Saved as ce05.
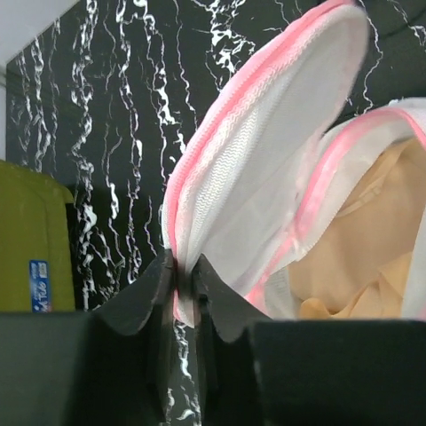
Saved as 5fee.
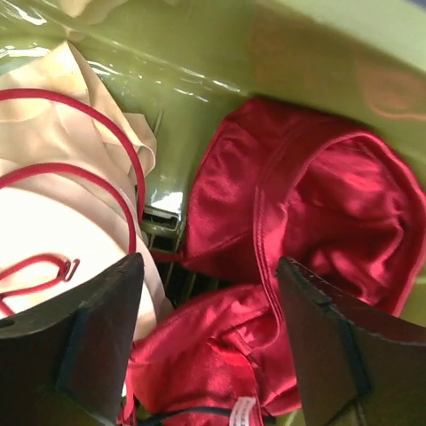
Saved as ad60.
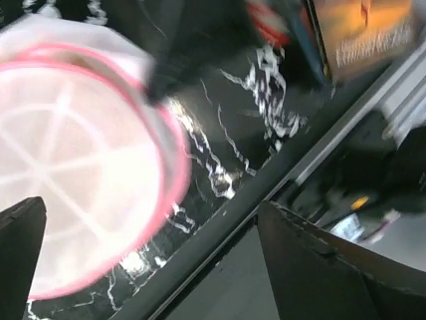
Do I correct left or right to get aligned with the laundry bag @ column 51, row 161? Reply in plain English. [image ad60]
Looks like left.
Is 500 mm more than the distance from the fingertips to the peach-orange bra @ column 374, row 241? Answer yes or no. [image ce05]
yes
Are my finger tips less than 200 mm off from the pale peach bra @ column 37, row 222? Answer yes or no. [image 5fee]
yes
